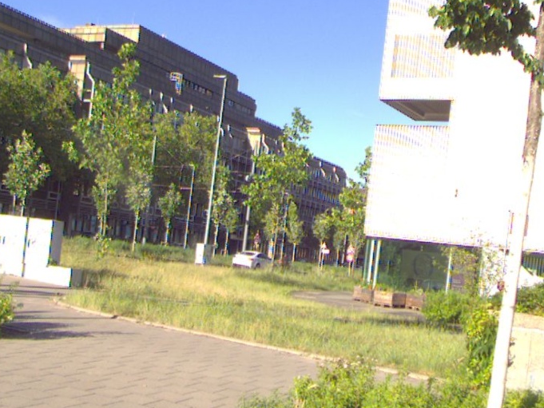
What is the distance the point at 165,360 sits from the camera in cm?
842

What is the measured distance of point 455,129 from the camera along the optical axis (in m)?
34.2

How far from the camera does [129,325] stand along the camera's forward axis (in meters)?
11.3

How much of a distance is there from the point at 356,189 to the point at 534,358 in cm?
3847

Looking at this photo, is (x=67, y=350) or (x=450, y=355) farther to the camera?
(x=450, y=355)

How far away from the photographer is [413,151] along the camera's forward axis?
3516 cm

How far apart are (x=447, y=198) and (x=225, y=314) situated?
23.7 m

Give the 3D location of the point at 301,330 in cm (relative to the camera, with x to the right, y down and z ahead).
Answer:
(45, 185, 1183)

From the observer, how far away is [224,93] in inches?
1430

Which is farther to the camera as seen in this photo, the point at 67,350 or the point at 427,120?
the point at 427,120

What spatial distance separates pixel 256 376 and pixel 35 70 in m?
78.1

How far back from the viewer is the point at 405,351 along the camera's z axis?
35.1ft

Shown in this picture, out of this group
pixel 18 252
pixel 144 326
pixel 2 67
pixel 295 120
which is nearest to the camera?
pixel 144 326

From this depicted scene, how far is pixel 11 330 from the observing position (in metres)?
9.61

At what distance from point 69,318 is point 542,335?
6.53 meters

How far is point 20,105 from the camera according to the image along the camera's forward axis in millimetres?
80459

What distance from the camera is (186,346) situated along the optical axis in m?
9.72

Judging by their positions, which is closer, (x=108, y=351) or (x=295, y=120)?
(x=108, y=351)

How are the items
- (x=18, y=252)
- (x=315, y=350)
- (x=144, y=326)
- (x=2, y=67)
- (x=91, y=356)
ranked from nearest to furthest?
1. (x=91, y=356)
2. (x=315, y=350)
3. (x=144, y=326)
4. (x=18, y=252)
5. (x=2, y=67)

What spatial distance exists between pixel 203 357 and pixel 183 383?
1.74 metres

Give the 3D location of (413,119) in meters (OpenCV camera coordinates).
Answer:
(7.07, -4.02, 39.66)

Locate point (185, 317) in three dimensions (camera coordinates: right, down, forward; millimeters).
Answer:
(-1294, 1646, 11761)

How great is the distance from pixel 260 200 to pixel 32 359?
30.5 metres
